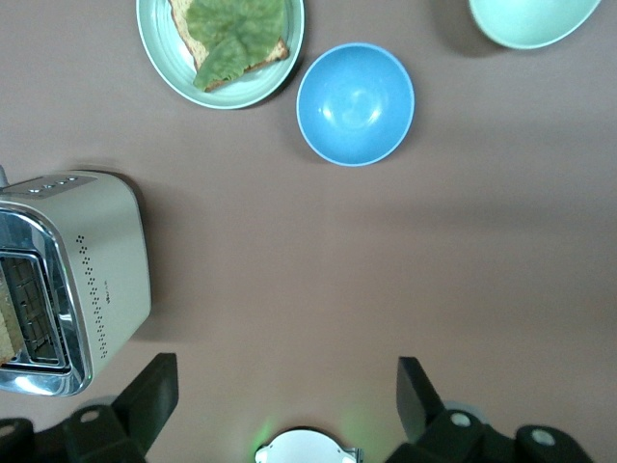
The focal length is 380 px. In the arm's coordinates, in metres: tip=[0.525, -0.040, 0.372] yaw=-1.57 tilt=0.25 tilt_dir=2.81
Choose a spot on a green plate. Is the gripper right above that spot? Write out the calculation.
Green plate: pixel (170, 57)
Spot straight below the gripper: (326, 193)
Error right in the picture ≈ -0.194 m
Error up in the picture ≈ 0.177 m
Picture right, in the arm's axes = (cos(yaw), sin(yaw)) = (cos(-1.57), sin(-1.57)) = (0.001, -1.000)
Picture up, in the arm's axes = (-sin(yaw), cos(yaw)) = (1.000, 0.001)
Move = error right · picture right + error up · picture up = -0.194 · (0.001, -1.000) + 0.177 · (1.000, 0.001) = (0.177, 0.194) m
New position = tip + move = (0.525, -0.040) + (0.177, 0.194) = (0.702, 0.154) m
Distance to move = √(0.177² + 0.194²) = 0.263 m
Lined up (within 0.02 m)? 0.263 ≥ 0.02, so no
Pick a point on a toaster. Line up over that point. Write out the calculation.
Toaster: pixel (75, 282)
Spot straight below the gripper: (326, 193)
Error right in the picture ≈ -0.269 m
Error up in the picture ≈ -0.064 m
Picture right, in the arm's axes = (cos(yaw), sin(yaw)) = (cos(-1.57), sin(-1.57)) = (0.001, -1.000)
Picture up, in the arm's axes = (-sin(yaw), cos(yaw)) = (1.000, 0.001)
Move = error right · picture right + error up · picture up = -0.269 · (0.001, -1.000) + (-0.064) · (1.000, 0.001) = (-0.064, 0.269) m
New position = tip + move = (0.525, -0.040) + (-0.064, 0.269) = (0.461, 0.229) m
Distance to move = √((-0.064)² + 0.269²) = 0.277 m
Already lined up (within 0.02 m)? 0.277 ≥ 0.02, so no
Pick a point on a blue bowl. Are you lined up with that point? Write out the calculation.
Blue bowl: pixel (357, 101)
Spot straight below the gripper: (326, 193)
Error right in the picture ≈ 0.040 m
Error up in the picture ≈ 0.119 m
Picture right, in the arm's axes = (cos(yaw), sin(yaw)) = (cos(-1.57), sin(-1.57)) = (0.001, -1.000)
Picture up, in the arm's axes = (-sin(yaw), cos(yaw)) = (1.000, 0.001)
Move = error right · picture right + error up · picture up = 0.040 · (0.001, -1.000) + 0.119 · (1.000, 0.001) = (0.119, -0.040) m
New position = tip + move = (0.525, -0.040) + (0.119, -0.040) = (0.644, -0.080) m
Distance to move = √(0.119² + (-0.040)²) = 0.126 m
Lined up (within 0.02 m)? 0.126 ≥ 0.02, so no
